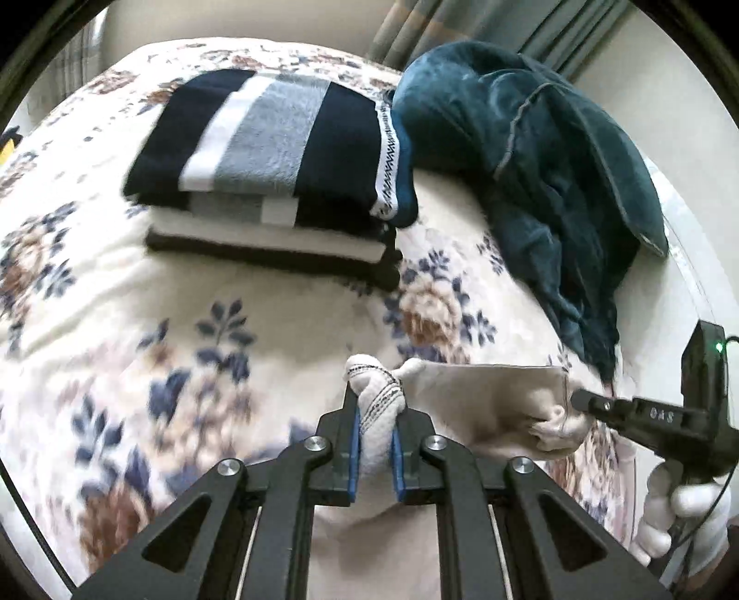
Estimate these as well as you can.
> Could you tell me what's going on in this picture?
A gripper pinches a piece of pale cloth above a flower-patterned bed cover, while a second gripper held by a gloved hand holds it on the right.
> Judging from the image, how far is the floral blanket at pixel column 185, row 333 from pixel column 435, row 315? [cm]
30 cm.
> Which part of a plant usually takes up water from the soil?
The roots
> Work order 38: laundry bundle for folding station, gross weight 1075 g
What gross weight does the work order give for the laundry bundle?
The work order gives a gross weight of 1075 g.
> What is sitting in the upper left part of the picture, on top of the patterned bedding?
A stack of folded fabric
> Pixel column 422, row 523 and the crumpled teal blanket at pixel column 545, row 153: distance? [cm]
69 cm.
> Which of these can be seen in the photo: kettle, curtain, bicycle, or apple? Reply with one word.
Curtain
